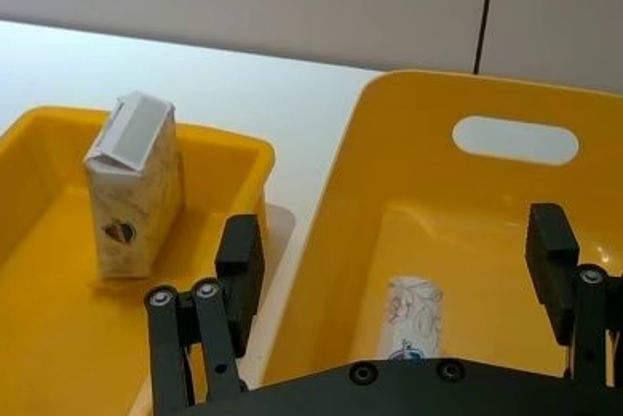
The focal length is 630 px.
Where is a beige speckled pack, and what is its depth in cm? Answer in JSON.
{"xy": [131, 189], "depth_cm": 34.2}
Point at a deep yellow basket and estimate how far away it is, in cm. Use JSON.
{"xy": [496, 95], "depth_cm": 40.3}
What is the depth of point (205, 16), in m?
0.611
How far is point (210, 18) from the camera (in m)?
0.612
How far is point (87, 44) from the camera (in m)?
0.609
